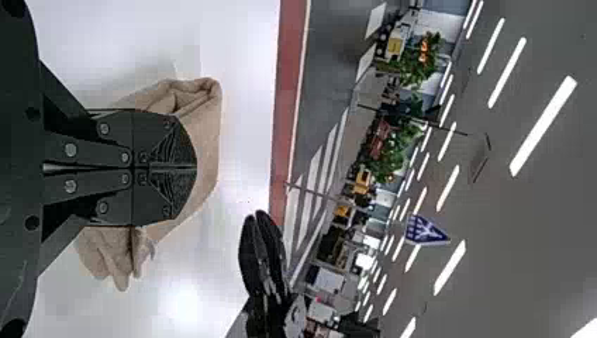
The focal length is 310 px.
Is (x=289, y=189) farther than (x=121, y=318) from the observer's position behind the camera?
Yes

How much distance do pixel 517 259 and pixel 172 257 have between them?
3.93 metres

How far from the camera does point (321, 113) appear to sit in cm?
437.7

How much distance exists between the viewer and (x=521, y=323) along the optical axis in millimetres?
2950

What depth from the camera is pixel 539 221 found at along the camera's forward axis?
306.7cm

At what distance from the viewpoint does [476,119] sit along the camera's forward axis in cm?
608.0

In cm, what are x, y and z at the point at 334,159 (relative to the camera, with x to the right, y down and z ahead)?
(74.9, -16.4, 642.1)

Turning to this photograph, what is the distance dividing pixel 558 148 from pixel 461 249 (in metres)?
2.26

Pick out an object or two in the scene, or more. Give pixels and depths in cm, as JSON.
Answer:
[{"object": "towel", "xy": [207, 134], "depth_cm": 35.3}]

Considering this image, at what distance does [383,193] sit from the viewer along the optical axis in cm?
1026.6

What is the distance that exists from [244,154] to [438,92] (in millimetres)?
10644

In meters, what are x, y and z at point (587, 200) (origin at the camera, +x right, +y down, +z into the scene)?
(2.412, 0.276, 2.520)

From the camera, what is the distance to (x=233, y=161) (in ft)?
1.80

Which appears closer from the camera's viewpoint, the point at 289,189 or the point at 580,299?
the point at 580,299

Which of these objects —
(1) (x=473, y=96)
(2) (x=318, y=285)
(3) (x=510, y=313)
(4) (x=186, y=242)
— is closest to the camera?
(4) (x=186, y=242)

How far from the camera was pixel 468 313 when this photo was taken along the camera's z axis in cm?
403.3

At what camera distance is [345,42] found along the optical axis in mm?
4430

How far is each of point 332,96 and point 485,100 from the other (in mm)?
3380
